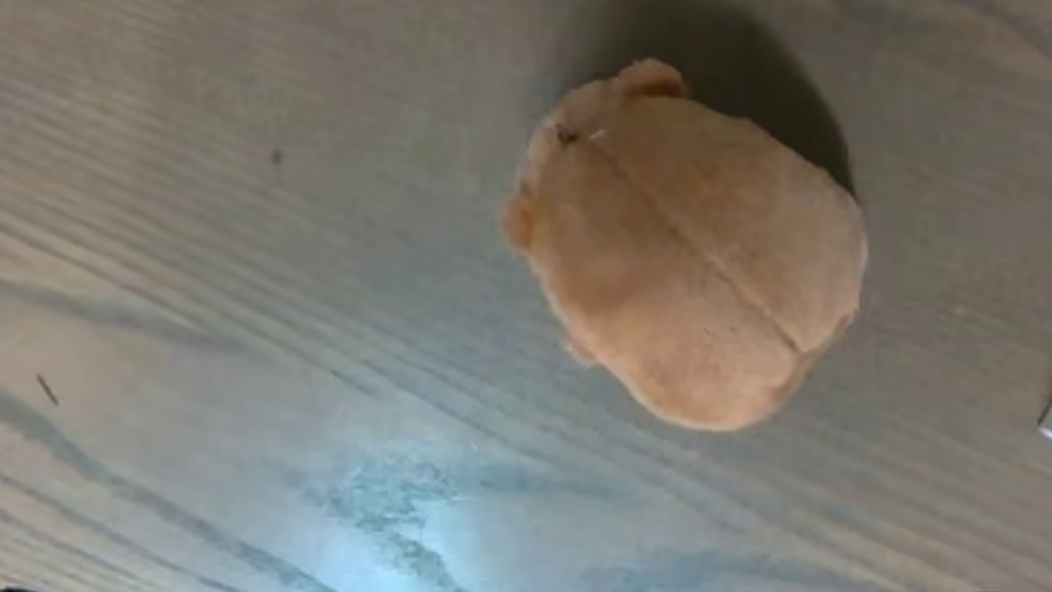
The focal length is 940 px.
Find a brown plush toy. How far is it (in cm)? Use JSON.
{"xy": [682, 228], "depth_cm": 24.8}
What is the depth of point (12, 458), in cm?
35.2
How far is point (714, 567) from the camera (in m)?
0.33
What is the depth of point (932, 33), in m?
0.32
